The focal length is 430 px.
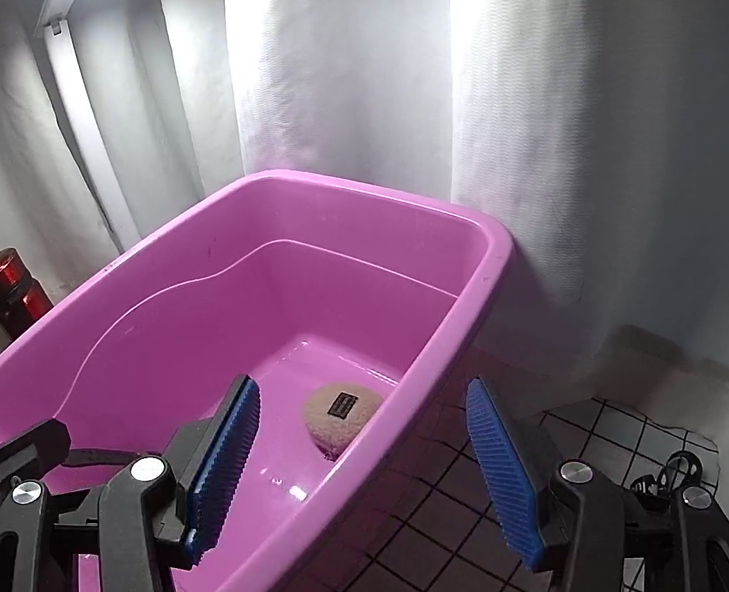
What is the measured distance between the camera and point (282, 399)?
1.331 ft

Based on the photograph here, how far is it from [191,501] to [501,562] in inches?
11.20

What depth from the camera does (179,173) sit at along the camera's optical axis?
0.523 m

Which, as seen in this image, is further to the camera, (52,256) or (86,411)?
(52,256)

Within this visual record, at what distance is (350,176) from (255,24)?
0.535ft

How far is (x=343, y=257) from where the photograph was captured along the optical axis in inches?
14.29

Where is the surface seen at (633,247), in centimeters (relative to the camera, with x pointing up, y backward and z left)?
(3.1, -24.6, -17.8)

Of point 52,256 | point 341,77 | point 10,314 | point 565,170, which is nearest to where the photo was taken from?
point 565,170

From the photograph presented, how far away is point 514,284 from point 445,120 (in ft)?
0.487

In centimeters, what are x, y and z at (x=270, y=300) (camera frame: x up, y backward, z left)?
(-0.5, -42.0, 9.2)

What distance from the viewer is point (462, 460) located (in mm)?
338

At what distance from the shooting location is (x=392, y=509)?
1.008 ft

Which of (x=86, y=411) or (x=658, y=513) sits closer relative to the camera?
(x=658, y=513)

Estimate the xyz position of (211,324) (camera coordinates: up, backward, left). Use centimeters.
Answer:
(-2.6, -37.3, 13.7)

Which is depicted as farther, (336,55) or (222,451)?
(336,55)

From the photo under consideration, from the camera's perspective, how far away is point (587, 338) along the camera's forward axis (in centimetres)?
28.6

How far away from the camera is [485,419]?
10.5cm

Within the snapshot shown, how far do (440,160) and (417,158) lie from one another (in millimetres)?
23

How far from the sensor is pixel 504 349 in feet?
1.047

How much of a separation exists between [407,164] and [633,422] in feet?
1.049

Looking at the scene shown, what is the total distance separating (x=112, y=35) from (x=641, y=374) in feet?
2.102

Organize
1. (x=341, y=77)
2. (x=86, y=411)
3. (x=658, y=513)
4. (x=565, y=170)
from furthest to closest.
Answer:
(x=341, y=77), (x=86, y=411), (x=565, y=170), (x=658, y=513)

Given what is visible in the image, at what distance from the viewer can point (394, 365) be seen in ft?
1.312
